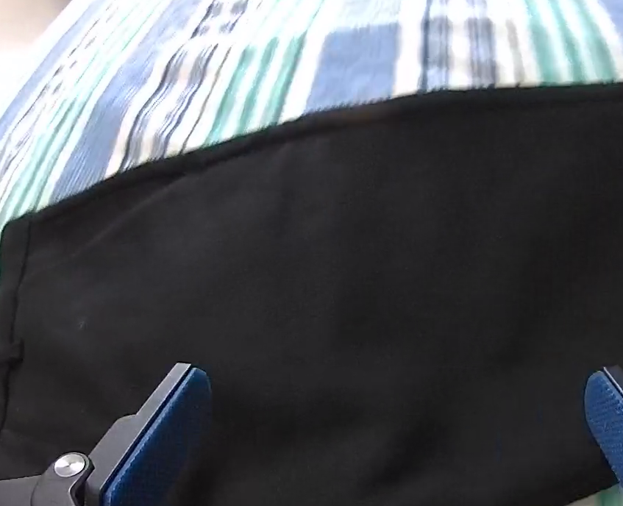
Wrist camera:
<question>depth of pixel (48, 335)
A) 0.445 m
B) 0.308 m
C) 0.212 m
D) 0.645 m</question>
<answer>C)</answer>
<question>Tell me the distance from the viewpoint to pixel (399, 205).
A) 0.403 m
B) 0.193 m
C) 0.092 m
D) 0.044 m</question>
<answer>B)</answer>
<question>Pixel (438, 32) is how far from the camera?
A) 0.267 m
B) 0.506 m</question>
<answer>A)</answer>
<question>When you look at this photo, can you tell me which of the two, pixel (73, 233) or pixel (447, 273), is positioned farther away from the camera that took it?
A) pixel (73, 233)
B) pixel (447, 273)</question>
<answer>A)</answer>
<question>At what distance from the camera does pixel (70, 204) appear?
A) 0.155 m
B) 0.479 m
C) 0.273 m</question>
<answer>C)</answer>
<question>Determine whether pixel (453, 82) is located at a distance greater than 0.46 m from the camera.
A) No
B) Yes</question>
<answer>A)</answer>
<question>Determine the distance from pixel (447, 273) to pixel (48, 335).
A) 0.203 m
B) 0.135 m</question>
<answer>A)</answer>
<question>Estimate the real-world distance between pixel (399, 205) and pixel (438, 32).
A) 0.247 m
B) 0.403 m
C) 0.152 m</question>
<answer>C)</answer>
